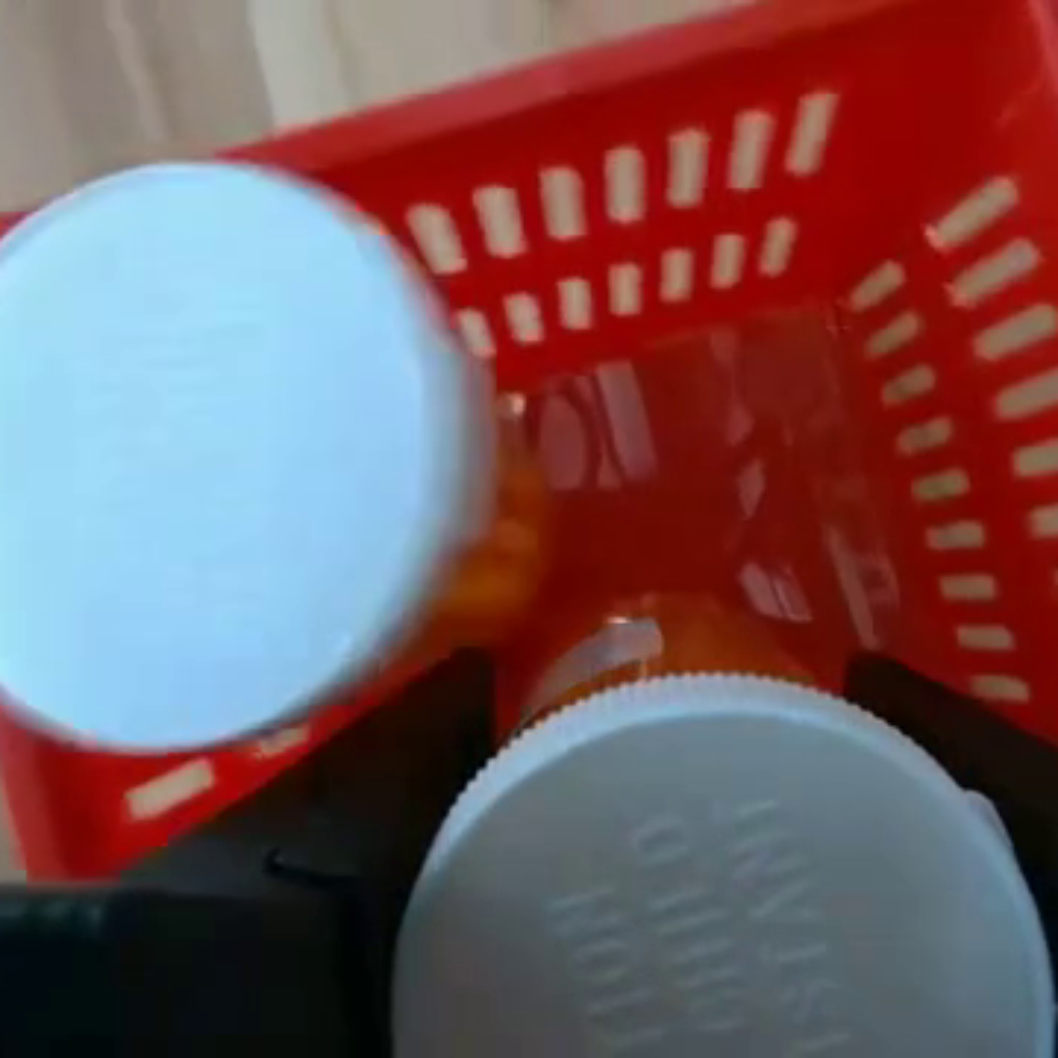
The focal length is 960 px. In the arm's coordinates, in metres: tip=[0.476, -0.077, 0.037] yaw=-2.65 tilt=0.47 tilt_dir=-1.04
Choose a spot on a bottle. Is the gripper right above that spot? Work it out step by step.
Bottle: at (706, 871)
Going straight down, the gripper lands at: (685, 704)
Error right in the image ≈ -0.002 m
Error up in the image ≈ -0.009 m
Image right, in the arm's axes = (cos(yaw), sin(yaw)) = (cos(-2.65), sin(-2.65)) = (-0.882, -0.472)
Image up, in the arm's axes = (-sin(yaw), cos(yaw)) = (0.472, -0.882)
Move = error right × image right + error up × image up = -0.002 × (-0.882, -0.472) + (-0.009) × (0.472, -0.882) = (-0.002, 0.009) m
New position = tip + move = (0.476, -0.077) + (-0.002, 0.009) = (0.474, -0.068) m
Distance to move = √((-0.002)² + 0.009²) = 0.009 m
Lined up (within 0.02 m)? 0.009 < 0.02, so yes
